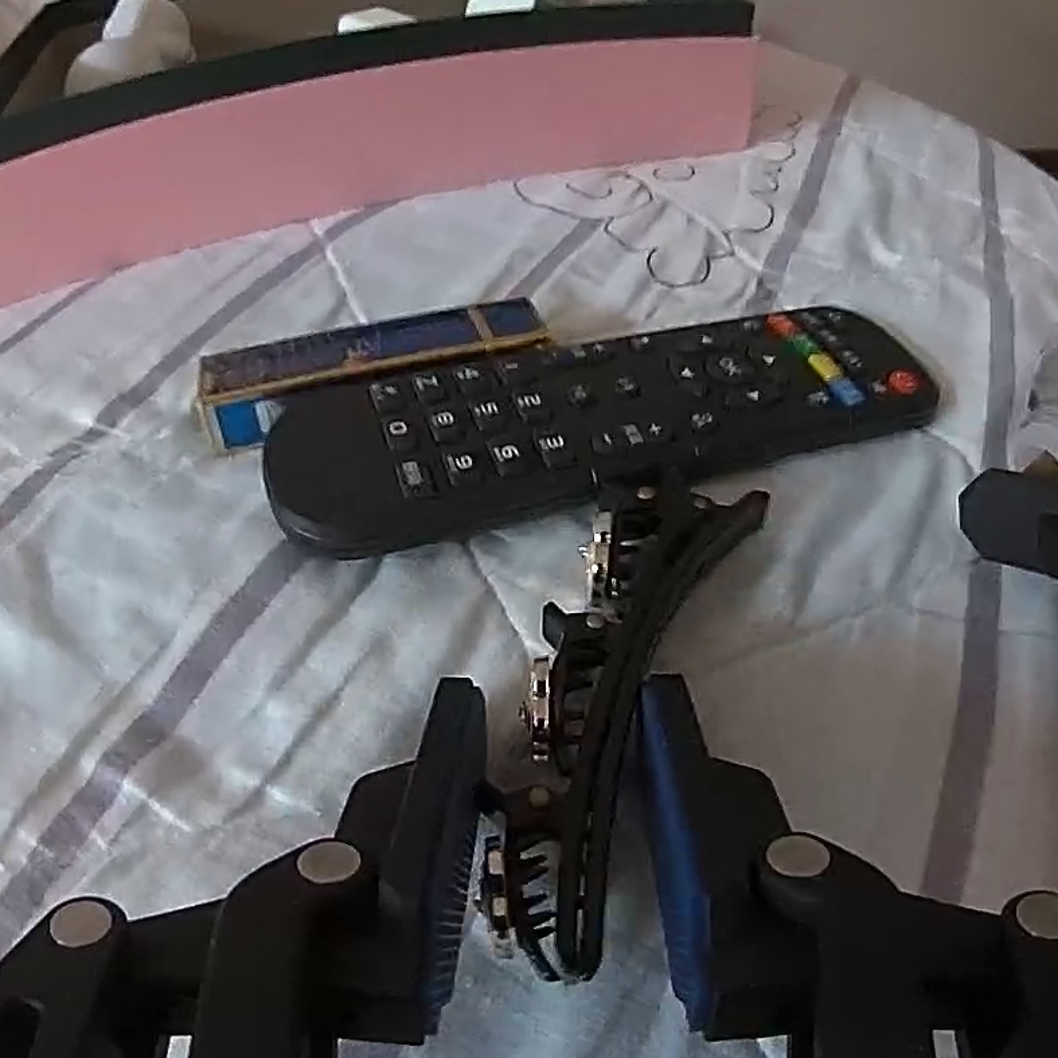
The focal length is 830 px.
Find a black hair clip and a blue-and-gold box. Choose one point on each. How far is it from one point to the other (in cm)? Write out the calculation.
Black hair clip: pixel (640, 600), depth ≈ 12.8 cm
Blue-and-gold box: pixel (371, 363), depth ≈ 16.9 cm
Difference across the image ≈ 6.7 cm
Depth difference = 16.9 − 12.8 = 4.1 cm
Straight-line distance = √(difference across the image² + depth difference²) = √(6.7² + 4.1²) = 7.9 cm
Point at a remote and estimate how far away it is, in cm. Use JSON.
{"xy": [600, 425], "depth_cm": 15.8}
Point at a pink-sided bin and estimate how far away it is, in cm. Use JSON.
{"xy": [356, 171], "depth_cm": 24.2}
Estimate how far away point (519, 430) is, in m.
0.157
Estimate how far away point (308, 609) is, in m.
0.139
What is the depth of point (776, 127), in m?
0.302
